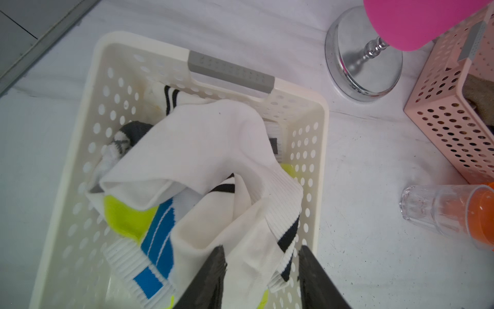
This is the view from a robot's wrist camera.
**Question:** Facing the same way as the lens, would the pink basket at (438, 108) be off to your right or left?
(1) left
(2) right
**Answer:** 2

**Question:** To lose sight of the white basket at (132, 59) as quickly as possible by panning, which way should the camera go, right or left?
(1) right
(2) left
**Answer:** 1

